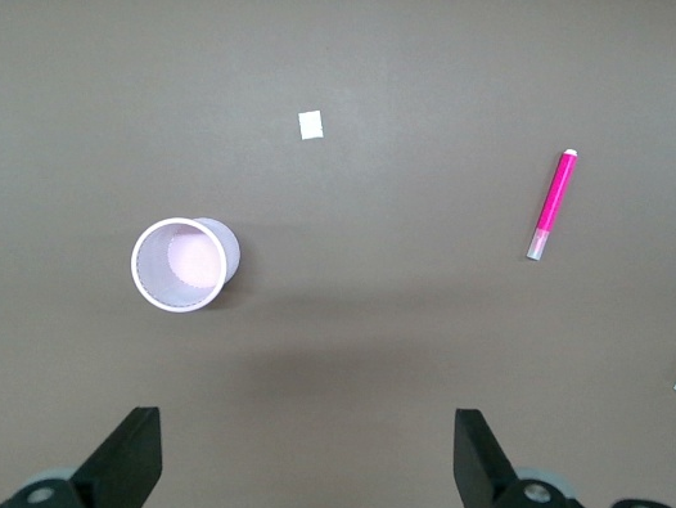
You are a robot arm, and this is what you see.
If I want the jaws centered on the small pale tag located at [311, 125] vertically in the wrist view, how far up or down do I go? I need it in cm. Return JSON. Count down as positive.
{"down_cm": -14.6}
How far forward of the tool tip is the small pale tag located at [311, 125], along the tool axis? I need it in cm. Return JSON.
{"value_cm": 40.7}
